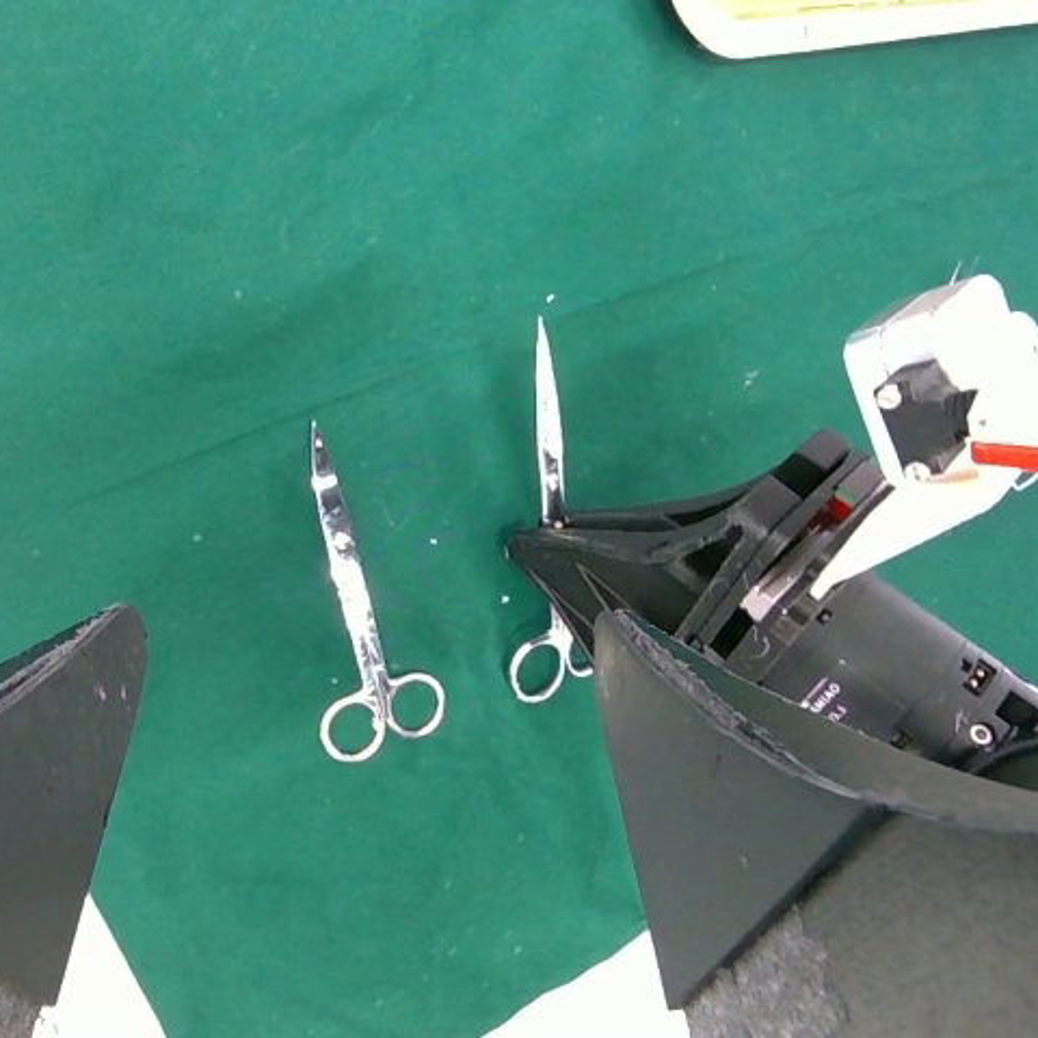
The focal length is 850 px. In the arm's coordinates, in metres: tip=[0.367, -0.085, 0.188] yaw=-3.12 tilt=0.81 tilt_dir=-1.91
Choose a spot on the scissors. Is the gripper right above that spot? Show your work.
Scissors: at (377, 690)
Where the gripper would land: (232, 511)
Offset right in the picture ~ 0.056 m
Offset up in the picture ~ -0.075 m
Picture right, in the arm's axes = (cos(yaw), sin(yaw)) = (cos(-3.12), sin(-3.12)) = (-1.000, -0.022)
Picture up, in the arm's axes = (-sin(yaw), cos(yaw)) = (0.022, -1.000)
Move = offset right * picture right + offset up * picture up = 0.056 * (-1.000, -0.022) + (-0.075) * (0.022, -1.000) = (-0.058, 0.074) m
Goal = tip + move = (0.367, -0.085) + (-0.058, 0.074) = (0.309, -0.011) m
Length of the move = sqrt((-0.058)**2 + 0.074**2) = 0.094 m
Lined up (within 0.02 m)? 0.094 >= 0.02, so no
